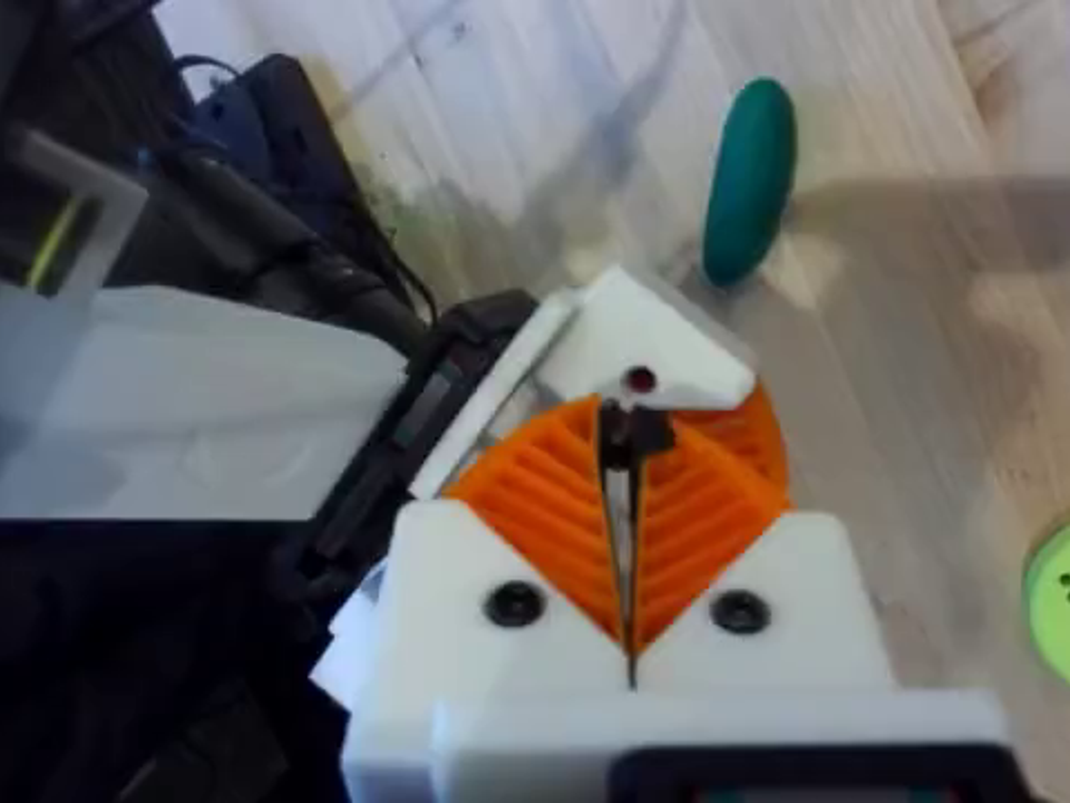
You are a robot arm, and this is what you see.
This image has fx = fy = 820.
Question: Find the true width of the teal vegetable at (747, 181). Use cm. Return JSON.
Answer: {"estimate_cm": 3.5}

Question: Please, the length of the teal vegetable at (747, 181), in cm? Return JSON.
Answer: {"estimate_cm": 9.0}

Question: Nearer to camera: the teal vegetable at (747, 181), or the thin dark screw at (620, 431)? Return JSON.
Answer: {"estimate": "thin dark screw"}

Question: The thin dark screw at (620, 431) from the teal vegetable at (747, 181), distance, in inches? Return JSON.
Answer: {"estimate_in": 7.9}

